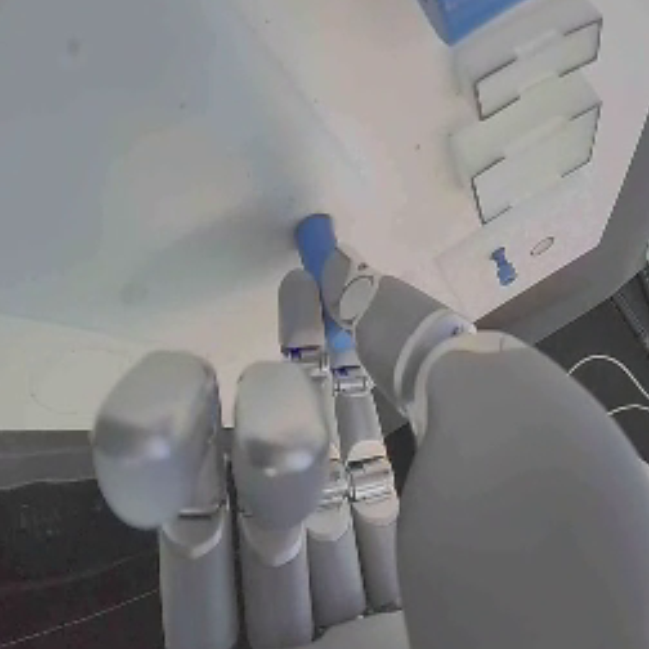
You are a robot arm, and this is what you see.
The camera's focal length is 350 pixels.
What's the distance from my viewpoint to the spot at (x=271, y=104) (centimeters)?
11.2
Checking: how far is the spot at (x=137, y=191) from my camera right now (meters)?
0.118
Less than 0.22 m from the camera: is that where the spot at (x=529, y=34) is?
Yes.
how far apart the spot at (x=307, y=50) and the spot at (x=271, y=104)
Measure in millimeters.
19
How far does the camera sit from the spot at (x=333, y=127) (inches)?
5.0
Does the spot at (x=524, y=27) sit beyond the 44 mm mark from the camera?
Yes.
